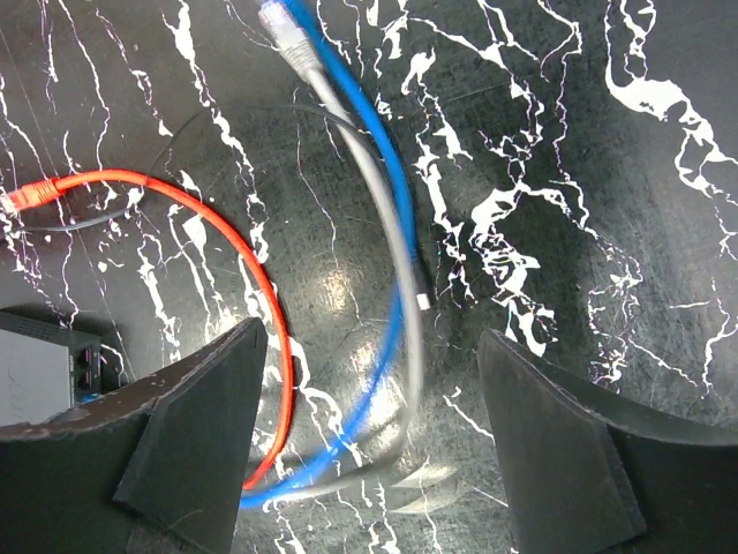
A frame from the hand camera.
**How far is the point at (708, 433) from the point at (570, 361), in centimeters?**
around 16.3 cm

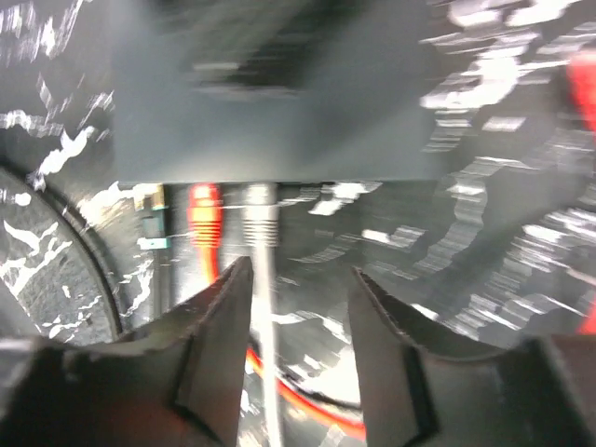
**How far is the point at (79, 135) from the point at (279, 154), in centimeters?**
around 11.4 cm

